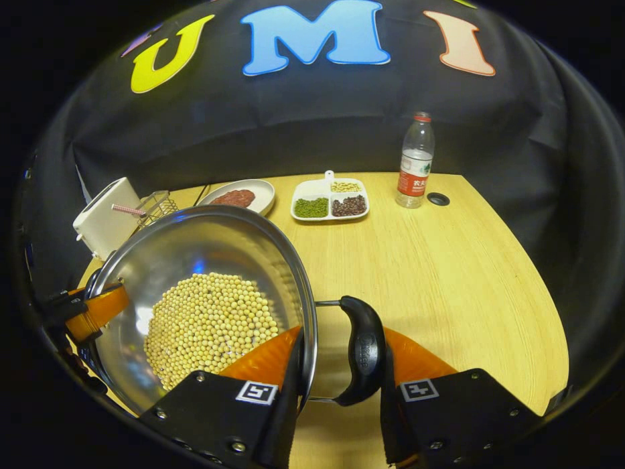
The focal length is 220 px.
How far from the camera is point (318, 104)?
0.422 metres

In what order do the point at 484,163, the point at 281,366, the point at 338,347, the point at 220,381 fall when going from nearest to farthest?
the point at 220,381
the point at 281,366
the point at 338,347
the point at 484,163

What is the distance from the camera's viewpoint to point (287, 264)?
14.6 centimetres

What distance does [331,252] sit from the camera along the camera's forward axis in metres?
0.353

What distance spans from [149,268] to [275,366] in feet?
0.746

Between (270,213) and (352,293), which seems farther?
(270,213)

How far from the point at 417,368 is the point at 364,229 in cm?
32.6

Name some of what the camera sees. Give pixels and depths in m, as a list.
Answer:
- tabletop (439,277): 0.275 m

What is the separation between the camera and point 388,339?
0.107m

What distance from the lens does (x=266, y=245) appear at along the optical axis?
0.175m

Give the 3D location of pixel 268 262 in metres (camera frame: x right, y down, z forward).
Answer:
(-0.038, 0.028, 0.183)

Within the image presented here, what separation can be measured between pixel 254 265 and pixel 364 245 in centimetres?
21.0

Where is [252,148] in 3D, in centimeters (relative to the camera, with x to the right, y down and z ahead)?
(-16.6, -26.1, 52.3)

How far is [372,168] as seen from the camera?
0.540m

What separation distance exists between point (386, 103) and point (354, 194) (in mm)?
269

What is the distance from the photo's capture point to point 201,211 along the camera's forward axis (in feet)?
0.683

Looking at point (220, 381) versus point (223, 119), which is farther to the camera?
point (223, 119)

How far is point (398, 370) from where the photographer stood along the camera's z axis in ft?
0.243
